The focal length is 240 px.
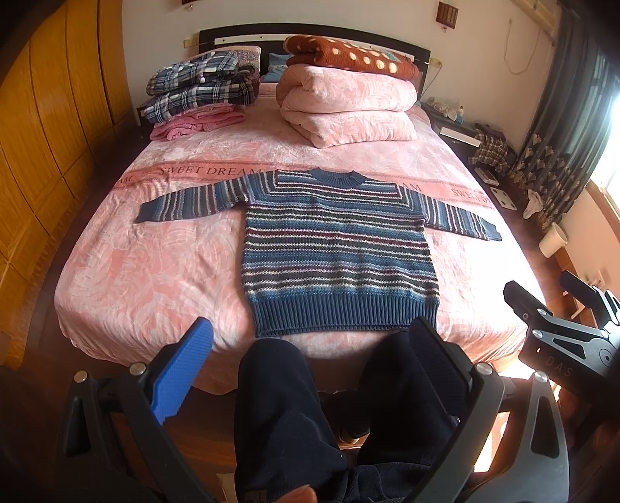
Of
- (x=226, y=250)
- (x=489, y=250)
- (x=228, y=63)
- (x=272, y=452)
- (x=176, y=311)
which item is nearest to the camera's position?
(x=272, y=452)

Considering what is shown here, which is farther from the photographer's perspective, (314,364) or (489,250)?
(489,250)

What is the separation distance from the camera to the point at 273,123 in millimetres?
1017

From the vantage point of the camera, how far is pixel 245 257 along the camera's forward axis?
0.54m

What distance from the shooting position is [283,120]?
1.05 metres

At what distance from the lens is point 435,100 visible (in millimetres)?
1644

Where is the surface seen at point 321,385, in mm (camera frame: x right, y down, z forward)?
(27, 345, 558)

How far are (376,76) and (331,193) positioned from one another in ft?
1.93

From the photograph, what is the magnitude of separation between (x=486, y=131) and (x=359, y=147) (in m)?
1.85

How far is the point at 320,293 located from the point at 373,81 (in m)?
0.85

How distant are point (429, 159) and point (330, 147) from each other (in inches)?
19.63

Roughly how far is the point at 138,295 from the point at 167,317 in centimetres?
10.8

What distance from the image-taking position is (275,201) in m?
0.66

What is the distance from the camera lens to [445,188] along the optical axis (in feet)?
2.78

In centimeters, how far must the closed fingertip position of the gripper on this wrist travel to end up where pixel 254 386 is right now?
28.4

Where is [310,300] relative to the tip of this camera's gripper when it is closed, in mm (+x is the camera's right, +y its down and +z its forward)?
(-1, 63, 363)

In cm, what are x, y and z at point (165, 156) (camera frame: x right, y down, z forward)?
(-61.3, -41.0, 80.2)

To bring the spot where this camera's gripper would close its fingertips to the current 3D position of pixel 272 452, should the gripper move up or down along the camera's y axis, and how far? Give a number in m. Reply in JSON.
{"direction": "down", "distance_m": 0.224}

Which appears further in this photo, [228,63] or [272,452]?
[228,63]

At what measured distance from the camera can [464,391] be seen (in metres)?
0.06

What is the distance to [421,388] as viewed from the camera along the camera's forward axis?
328mm

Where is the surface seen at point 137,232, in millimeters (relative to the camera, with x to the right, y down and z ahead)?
(-510, -64, 558)

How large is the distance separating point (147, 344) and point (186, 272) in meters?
0.20

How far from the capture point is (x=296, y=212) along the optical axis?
0.64 meters

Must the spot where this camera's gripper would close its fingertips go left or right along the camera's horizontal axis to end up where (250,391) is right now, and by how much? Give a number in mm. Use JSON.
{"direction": "left", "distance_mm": 96}

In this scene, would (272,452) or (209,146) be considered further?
(209,146)

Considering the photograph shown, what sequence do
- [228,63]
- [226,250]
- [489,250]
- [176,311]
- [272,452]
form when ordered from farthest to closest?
[228,63]
[489,250]
[226,250]
[176,311]
[272,452]
